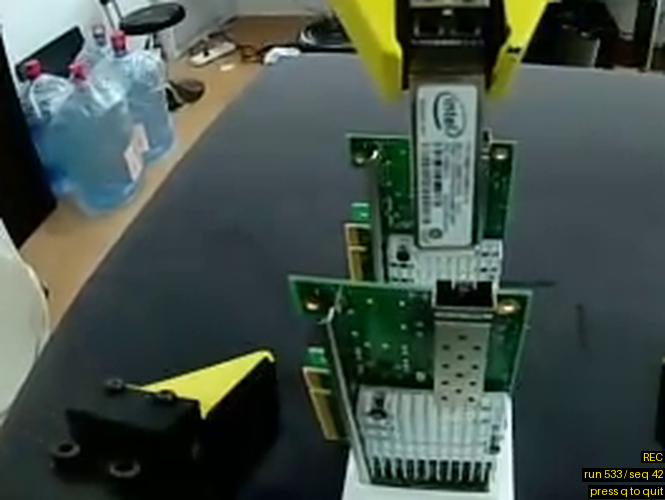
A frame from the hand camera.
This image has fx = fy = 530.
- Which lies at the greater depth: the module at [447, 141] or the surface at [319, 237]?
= surface at [319, 237]
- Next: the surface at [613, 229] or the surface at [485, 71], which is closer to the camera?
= surface at [485, 71]
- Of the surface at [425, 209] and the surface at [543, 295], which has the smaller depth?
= surface at [425, 209]
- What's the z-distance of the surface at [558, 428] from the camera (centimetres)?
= 25.0
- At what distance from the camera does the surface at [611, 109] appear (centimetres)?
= 48.9
